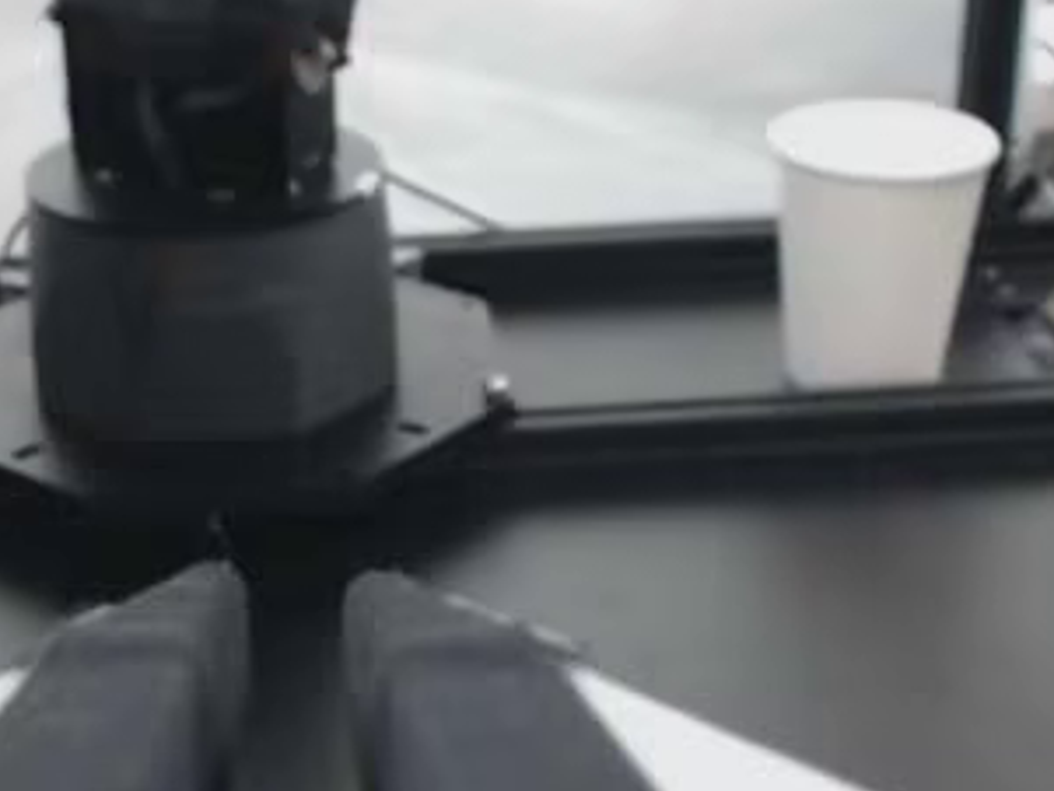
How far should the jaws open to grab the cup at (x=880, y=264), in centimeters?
6.2 centimetres
